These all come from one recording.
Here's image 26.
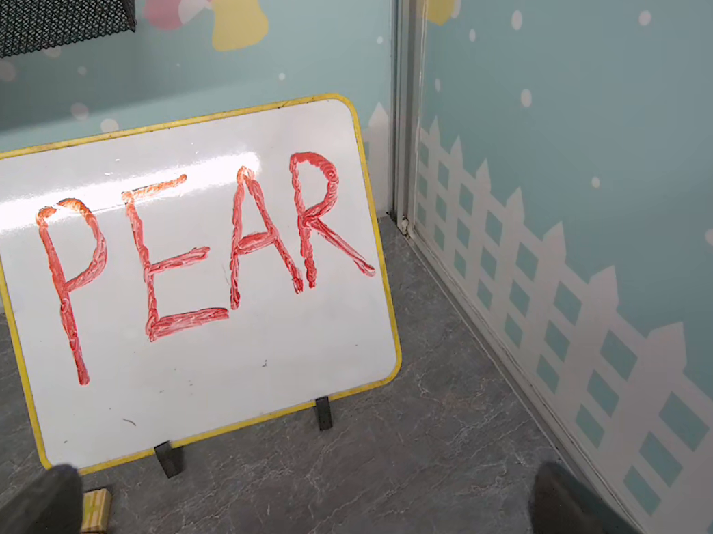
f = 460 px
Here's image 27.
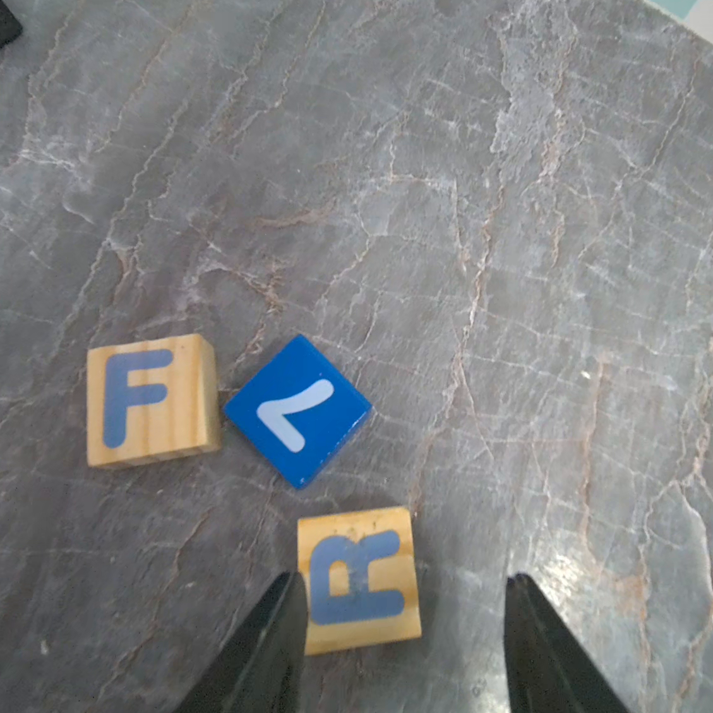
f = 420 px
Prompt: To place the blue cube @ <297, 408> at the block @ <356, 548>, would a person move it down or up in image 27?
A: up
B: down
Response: B

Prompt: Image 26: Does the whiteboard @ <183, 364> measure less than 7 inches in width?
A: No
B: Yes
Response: A

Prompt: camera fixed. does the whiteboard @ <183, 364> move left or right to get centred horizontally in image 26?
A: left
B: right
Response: B

